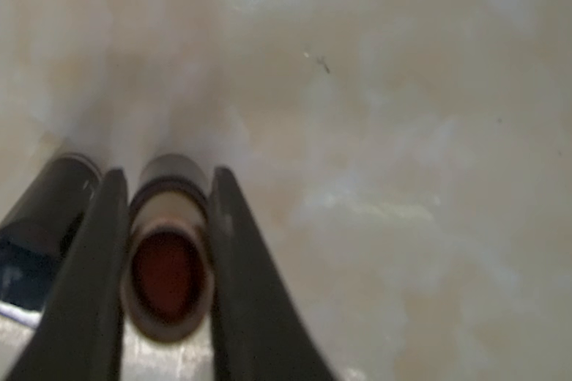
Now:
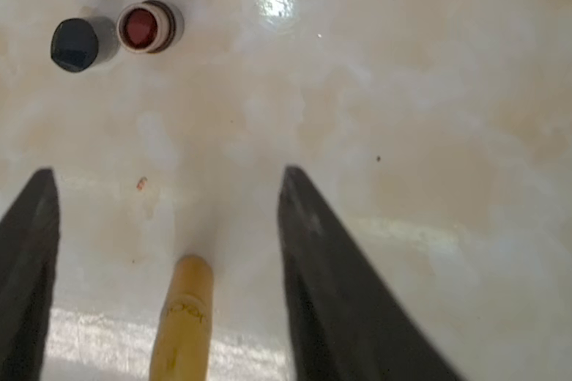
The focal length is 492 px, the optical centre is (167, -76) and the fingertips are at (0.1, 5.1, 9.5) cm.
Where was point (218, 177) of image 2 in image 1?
out of view
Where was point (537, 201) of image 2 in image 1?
out of view
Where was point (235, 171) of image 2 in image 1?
out of view
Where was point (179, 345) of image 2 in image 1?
out of view
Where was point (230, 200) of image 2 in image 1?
out of view
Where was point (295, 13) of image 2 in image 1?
[396, 169]
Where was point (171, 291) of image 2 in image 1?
out of view
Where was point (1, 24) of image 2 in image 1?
out of view
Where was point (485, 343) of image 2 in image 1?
out of view
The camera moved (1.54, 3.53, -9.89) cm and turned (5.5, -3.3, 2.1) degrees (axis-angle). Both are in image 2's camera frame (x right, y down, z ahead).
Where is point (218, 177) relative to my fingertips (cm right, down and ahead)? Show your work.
Same point in image 1: out of view, so can't triangulate
Depth ≈ 21.9 cm
Right of the camera ≈ 2.3 cm
Down from the camera ≈ 10.5 cm
Offset = (right, down, depth) - fingertips = (2.3, 10.5, 21.9) - (0.1, 5.1, 9.5) = (2.2, 5.4, 12.4) cm
Would closing now pinch that exact spot? no
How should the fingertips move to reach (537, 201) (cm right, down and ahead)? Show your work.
Same point in image 1: out of view, so can't triangulate
Depth ≈ 20.1 cm
Right of the camera ≈ 15.2 cm
Down from the camera ≈ 10.6 cm
Offset = (right, down, depth) - fingertips = (15.2, 10.6, 20.1) - (0.1, 5.1, 9.5) = (15.1, 5.5, 10.6) cm
Would closing now pinch that exact spot? no
